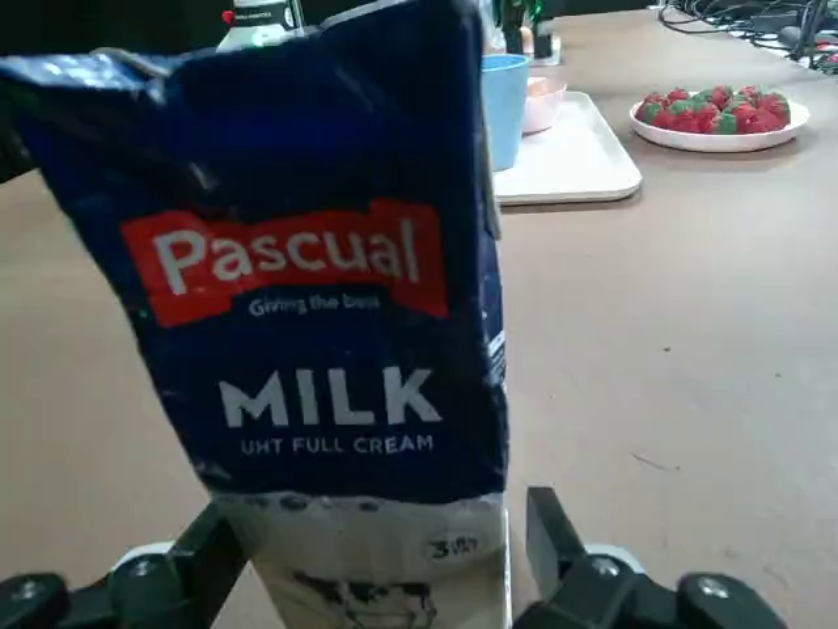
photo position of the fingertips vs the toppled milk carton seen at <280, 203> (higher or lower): lower
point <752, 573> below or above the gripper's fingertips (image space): below
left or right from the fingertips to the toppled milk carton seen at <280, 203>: left
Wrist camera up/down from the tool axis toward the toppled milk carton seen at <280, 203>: up
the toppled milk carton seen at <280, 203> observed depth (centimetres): 7.4
